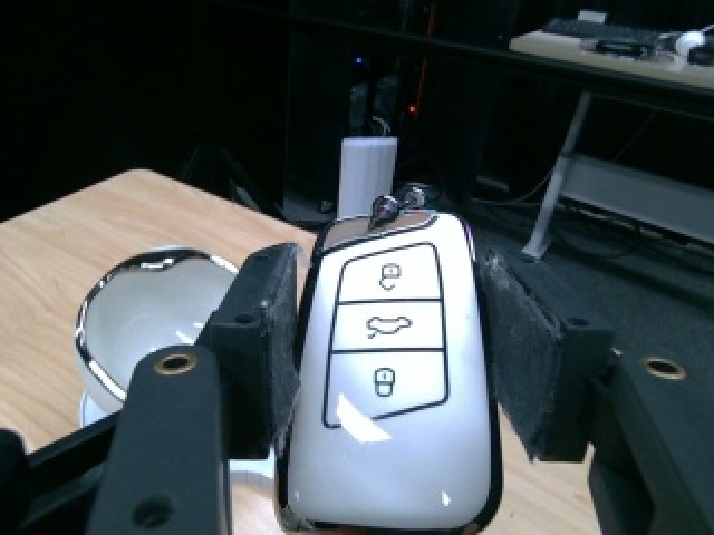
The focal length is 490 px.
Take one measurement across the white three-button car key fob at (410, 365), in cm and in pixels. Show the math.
Actual span: about 3.4 cm
Edges: (299, 364), (484, 366)
Span in pixels = sqrt((484 - 299)^2 + (366 - 364)^2) = 185 px
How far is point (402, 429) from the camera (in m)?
0.083
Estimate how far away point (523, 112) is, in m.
1.865
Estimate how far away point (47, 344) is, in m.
0.439
